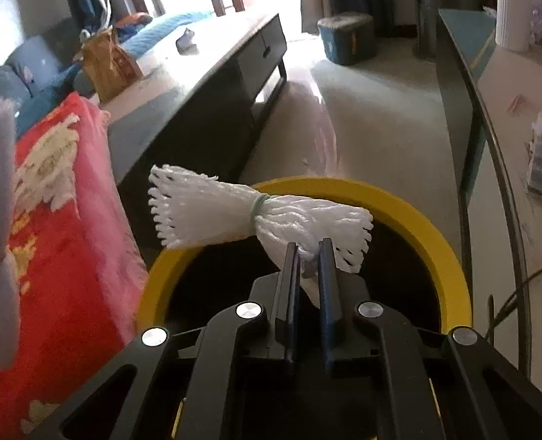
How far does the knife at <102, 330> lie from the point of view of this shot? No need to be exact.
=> I don't see a knife.
how far is it the point at <502, 17> to the dark coffee table at <216, 65>
No need to be exact.
=> Close to 851 millimeters.
At what distance from the camera does the point at <536, 280> appear? No need to be exact.
=> Estimated at 222 millimeters.
